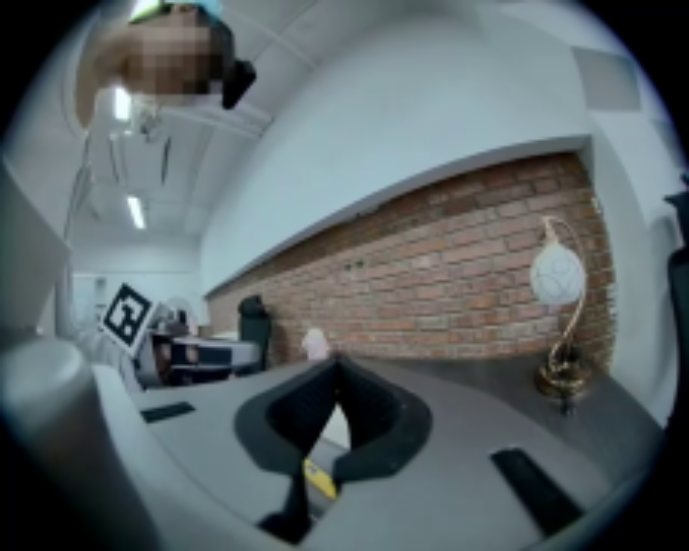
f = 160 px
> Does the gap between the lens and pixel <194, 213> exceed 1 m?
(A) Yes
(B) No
(A)
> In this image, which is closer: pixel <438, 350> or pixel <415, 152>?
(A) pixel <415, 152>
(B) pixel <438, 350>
(A)
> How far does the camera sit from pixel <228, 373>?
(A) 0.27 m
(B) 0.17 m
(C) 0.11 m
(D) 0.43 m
(B)
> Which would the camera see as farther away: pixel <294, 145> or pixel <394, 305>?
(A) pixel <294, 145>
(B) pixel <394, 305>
(A)
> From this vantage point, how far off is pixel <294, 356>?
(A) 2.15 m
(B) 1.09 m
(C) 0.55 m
(B)
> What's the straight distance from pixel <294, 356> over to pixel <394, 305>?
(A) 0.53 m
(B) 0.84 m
(B)
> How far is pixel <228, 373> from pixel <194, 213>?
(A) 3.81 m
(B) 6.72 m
(A)
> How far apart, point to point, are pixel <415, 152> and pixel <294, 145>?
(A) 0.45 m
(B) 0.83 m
(B)
